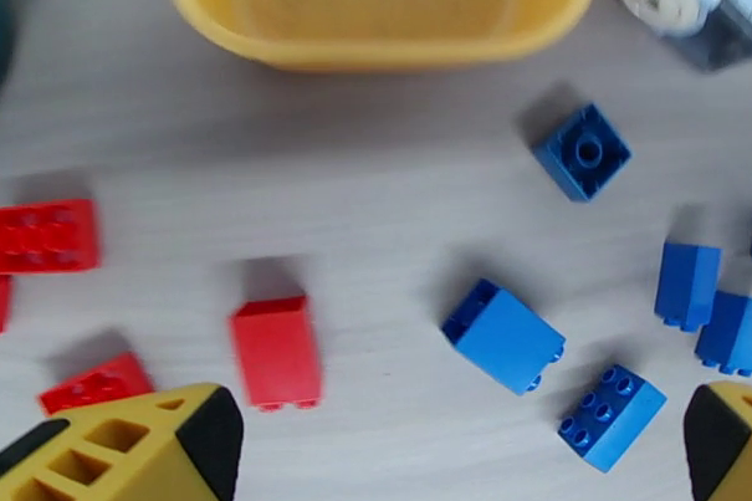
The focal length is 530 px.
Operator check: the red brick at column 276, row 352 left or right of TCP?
Left, as far as I can tell.
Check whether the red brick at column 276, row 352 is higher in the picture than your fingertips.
Yes.
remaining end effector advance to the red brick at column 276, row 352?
77 mm.
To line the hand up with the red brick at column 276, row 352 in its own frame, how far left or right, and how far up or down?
It's 68 mm to the left and 60 mm down in the gripper's frame.
